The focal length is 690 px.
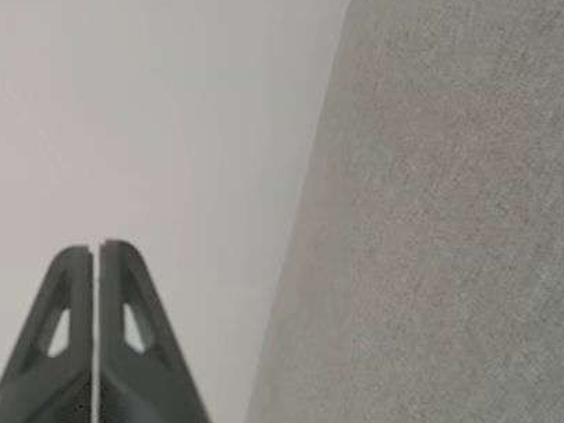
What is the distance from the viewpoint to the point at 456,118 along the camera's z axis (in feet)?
0.91

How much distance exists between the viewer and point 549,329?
0.23 meters

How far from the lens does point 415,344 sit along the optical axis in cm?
30.6

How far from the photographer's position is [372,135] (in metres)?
0.35

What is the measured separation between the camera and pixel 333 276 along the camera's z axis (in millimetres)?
404

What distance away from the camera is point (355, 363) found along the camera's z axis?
368mm

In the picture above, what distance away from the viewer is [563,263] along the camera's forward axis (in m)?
0.22

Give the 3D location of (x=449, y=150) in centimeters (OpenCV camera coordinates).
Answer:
(6.0, -2.3, 28.2)

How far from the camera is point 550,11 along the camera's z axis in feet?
0.74

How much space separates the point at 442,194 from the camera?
286mm
